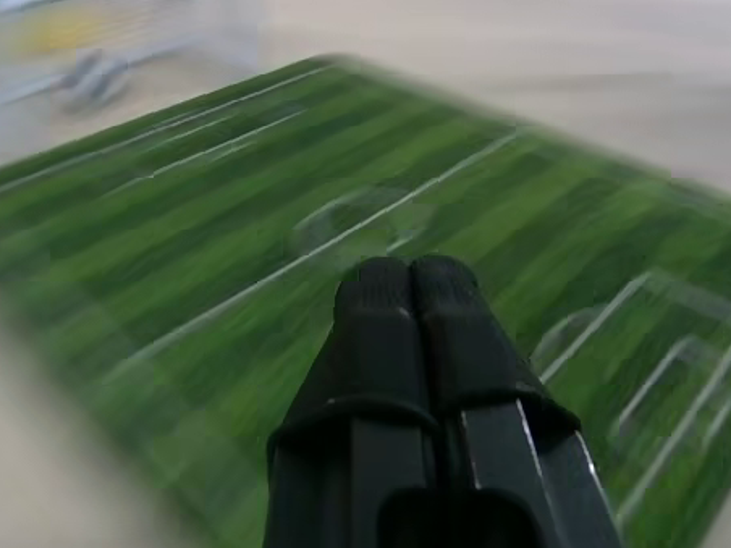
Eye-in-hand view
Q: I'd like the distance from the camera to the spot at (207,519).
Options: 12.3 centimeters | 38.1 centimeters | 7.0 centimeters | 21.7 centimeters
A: 12.3 centimeters
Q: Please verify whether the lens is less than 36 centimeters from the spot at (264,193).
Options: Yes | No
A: Yes
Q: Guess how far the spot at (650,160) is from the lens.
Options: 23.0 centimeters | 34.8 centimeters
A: 23.0 centimeters
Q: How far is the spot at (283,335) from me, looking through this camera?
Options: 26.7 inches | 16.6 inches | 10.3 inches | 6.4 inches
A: 6.4 inches
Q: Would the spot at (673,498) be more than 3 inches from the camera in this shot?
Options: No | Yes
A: Yes
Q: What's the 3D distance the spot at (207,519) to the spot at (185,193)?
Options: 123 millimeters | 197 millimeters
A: 123 millimeters
